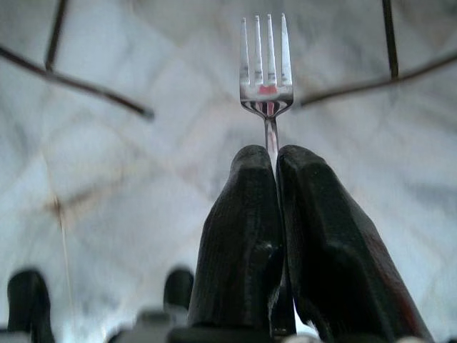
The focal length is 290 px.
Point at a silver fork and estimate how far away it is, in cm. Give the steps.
Location: (267, 99)
Endpoints: (239, 93), (292, 91)
Size in pixels = √((292 - 239)² + (93 - 91)²) = 53 px
True size ≈ 2.3 cm
Distance from the camera = focal length · true size / size in pixels = 290 · 2.3 / 53 = 12.6 cm
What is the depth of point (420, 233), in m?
0.730
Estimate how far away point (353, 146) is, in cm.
79.1
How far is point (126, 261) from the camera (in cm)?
64.4
